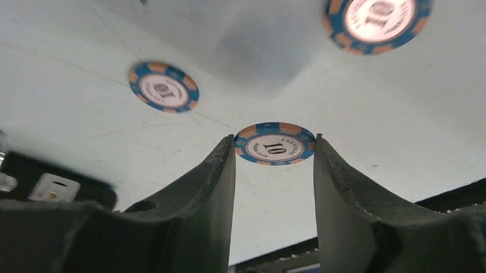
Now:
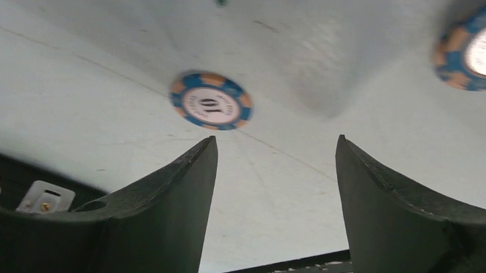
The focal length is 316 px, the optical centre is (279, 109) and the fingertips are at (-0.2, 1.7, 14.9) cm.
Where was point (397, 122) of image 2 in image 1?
[324, 92]
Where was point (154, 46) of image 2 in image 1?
[106, 42]
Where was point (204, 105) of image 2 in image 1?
[158, 91]
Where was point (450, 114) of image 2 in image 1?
[365, 80]
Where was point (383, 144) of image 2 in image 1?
[322, 115]
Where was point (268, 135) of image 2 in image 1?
[221, 114]
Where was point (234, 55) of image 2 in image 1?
[168, 43]
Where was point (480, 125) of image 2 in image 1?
[396, 88]
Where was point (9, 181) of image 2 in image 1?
[22, 174]
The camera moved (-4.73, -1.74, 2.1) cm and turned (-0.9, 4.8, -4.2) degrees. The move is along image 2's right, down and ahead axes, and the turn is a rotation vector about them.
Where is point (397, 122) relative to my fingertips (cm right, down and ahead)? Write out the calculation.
In image 1: (324, 92)
Lens distortion: small
Corrected for the turn = (324, 92) rotated by (0.9, -4.8, 4.2) degrees = (299, 90)
Shift in x = 299 - 397 = -98 px
Pixels from centre = 299 - 279 = 20 px
Depth = (focal length · move right - pixels from centre · move ahead) / shift = (316 · (-4.73) - 20 · 2.1) / (-98) = (-1494.68 - 42) / (-98) = -1536.68 / (-98) = 15.7 cm
Right of the camera = (x - centre x) · depth / focal length = (397 - 279) · 15.7 / 316 = 5.9 cm
Down from the camera = (y - centre y) · depth / focal length = (122 - 109) · 15.7 / 316 = 0.6 cm
From the fingertips = (right, down, depth) - fingertips = (5.9, 0.6, 15.7) - (-0.2, 1.7, 14.9) = (6.1, -1.1, 0.8) cm
Would the fingertips close on that exact spot? no
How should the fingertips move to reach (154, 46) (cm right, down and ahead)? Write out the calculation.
In image 1: (106, 42)
Lens distortion: small
Corrected for the turn = (106, 42) rotated by (0.9, -4.8, 4.2) degrees = (75, 19)
Shift in x = 75 - 154 = -79 px
Pixels from centre = 75 - 279 = -204 px
Depth = (focal length · move right - pixels from centre · move ahead) / shift = (316 · (-4.73) - (-204) · 2.1) / (-79) = (-1494.68 - (-428.4)) / (-79) = -1066.28 / (-79) = 13.5 cm
Right of the camera = (x - centre x) · depth / focal length = (154 - 279) · 13.5 / 316 = -5.3 cm
Down from the camera = (y - centre y) · depth / focal length = (46 - 109) · 13.5 / 316 = -2.7 cm
From the fingertips = (right, down, depth) - fingertips = (-5.3, -2.7, 13.5) - (-0.2, 1.7, 14.9) = (-5.1, -4.4, -1.4) cm
Would the fingertips close on that exact spot? no
